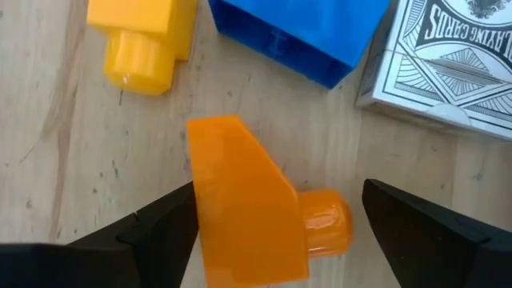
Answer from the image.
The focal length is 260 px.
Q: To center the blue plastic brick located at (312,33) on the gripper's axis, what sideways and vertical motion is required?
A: right 0.4 inches, up 2.4 inches
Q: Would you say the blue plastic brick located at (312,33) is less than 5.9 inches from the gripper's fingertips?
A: yep
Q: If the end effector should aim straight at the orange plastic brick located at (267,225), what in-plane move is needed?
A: left 0.3 inches, down 0.1 inches
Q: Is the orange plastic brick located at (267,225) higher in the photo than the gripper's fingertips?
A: nope
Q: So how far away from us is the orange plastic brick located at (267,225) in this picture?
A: 3.5 inches
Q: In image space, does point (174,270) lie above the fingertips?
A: nope
